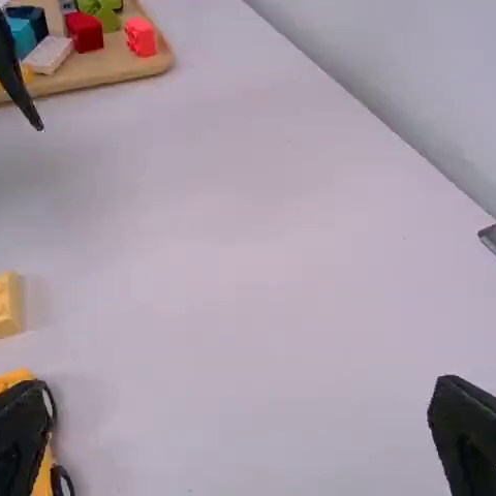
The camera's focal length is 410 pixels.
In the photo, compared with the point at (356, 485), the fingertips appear higher.
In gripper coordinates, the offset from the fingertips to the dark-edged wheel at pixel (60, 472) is 0.086 m left, 0.108 m down and 0.057 m forward.
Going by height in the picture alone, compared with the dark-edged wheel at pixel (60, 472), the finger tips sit higher.
